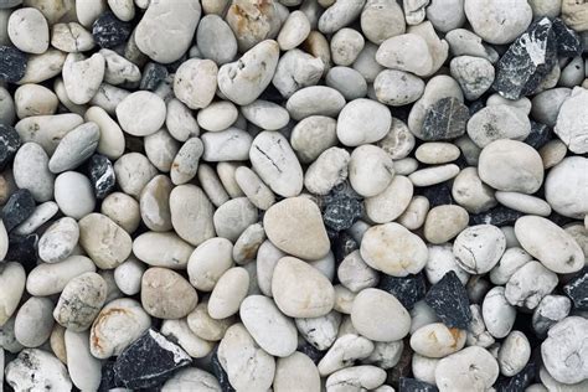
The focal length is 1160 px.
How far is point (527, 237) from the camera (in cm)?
62.5
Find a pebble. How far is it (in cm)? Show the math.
Pixel: (548, 245)
Endpoints: (516, 221), (581, 268)
Span in pixels = √((581 − 516)² + (268 − 221)²) = 80 px
Physical span ≈ 4.3 cm
Distance = focal length × physical span ÷ span in pixels = 1160 × 4.3 ÷ 80 = 62.4 cm
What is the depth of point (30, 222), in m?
0.635
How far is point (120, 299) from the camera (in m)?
0.641
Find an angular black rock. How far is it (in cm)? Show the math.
Pixel: (527, 61)
Endpoints: (504, 96), (551, 22)
Span in pixels = √((551 − 504)² + (96 − 22)²) = 88 px
Physical span ≈ 4.8 cm
Distance = focal length × physical span ÷ span in pixels = 1160 × 4.8 ÷ 88 = 63.3 cm
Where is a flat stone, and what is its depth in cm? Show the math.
Pixel: (450, 302)
Endpoints: (441, 279), (462, 329)
Span in pixels = √((462 − 441)² + (329 − 279)²) = 54 px
Physical span ≈ 2.9 cm
Distance = focal length × physical span ÷ span in pixels = 1160 × 2.9 ÷ 54 = 62.3 cm
